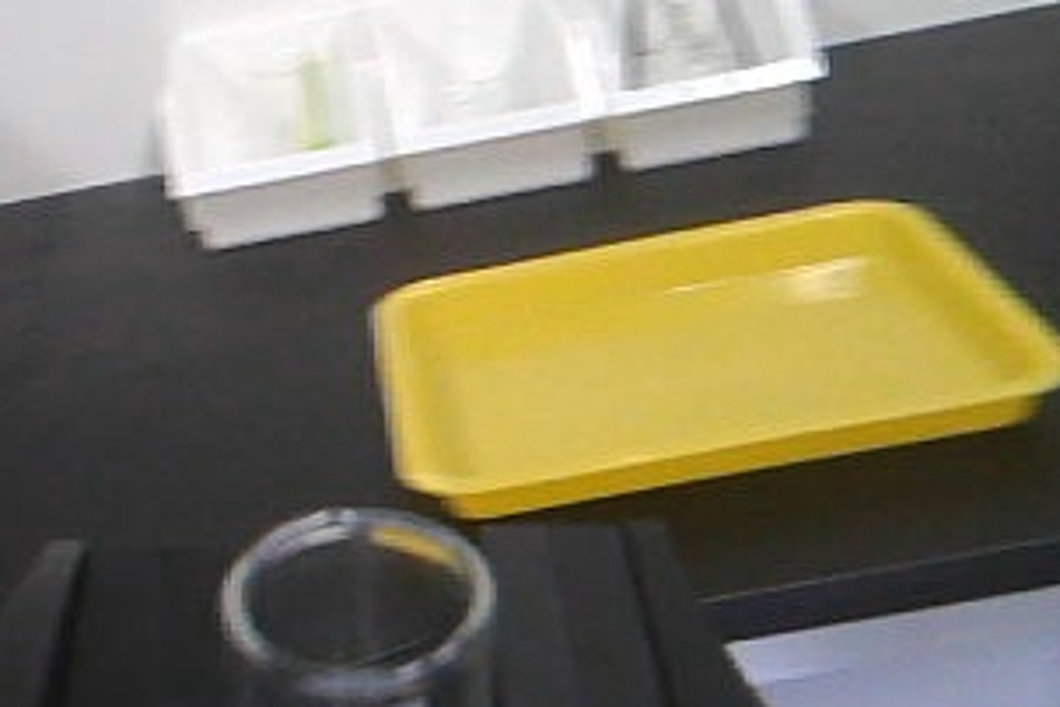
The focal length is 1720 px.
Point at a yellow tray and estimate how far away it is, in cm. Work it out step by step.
Pixel: (729, 348)
Endpoints: (389, 409), (1015, 297)
Apparent size = √((1015 − 389)² + (409 − 297)²) = 636 px
Physical size ≈ 33.2 cm
Distance from the camera = focal length × physical size ÷ apparent size = 1720 × 33.2 ÷ 636 = 89.8 cm
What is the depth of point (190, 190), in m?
1.224
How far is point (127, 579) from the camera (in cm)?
11.4
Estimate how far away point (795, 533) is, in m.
0.796
